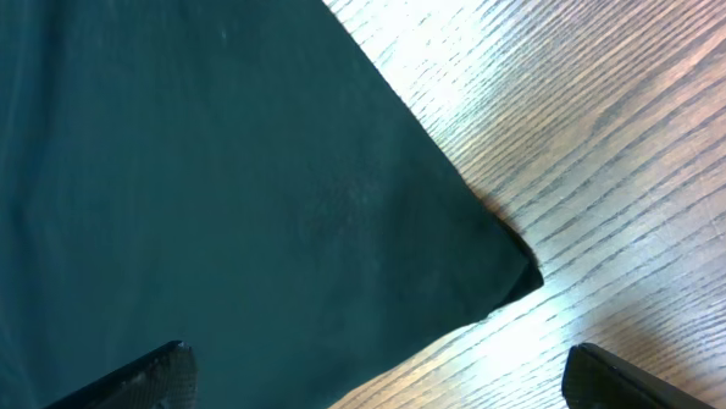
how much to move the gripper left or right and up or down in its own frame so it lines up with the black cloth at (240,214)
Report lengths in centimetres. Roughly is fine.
Go 9 cm left and 3 cm down.
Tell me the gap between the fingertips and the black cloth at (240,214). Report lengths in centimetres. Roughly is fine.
19 cm away.
